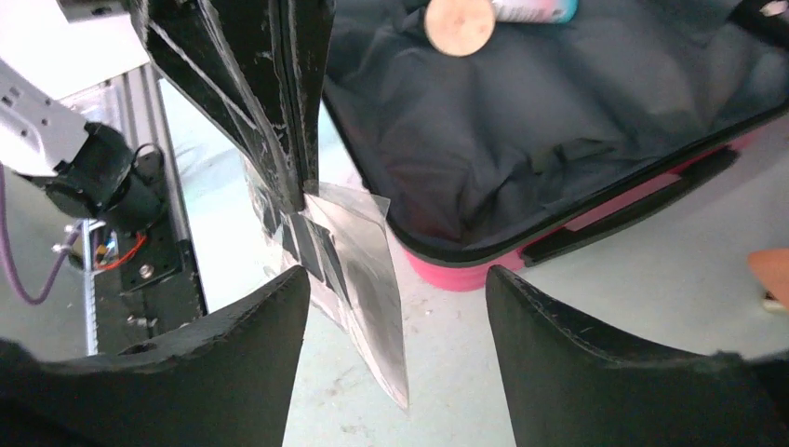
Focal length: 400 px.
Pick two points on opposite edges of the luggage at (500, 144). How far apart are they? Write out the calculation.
Real size: about 33.0 cm
Endpoints: (345, 144), (729, 144)
Apparent size = 729 - 345 = 384 px
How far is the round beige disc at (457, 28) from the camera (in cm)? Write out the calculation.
Real size: about 8.9 cm
Endpoints: (425, 28), (493, 28)
Apparent size = 493 - 425 = 68 px
Distance from the camera = focal length * real size / apparent size = 400 * 8.9 / 68 = 52.4 cm
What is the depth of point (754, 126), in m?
0.332
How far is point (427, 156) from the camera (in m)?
0.454
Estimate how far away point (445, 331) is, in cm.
39.7
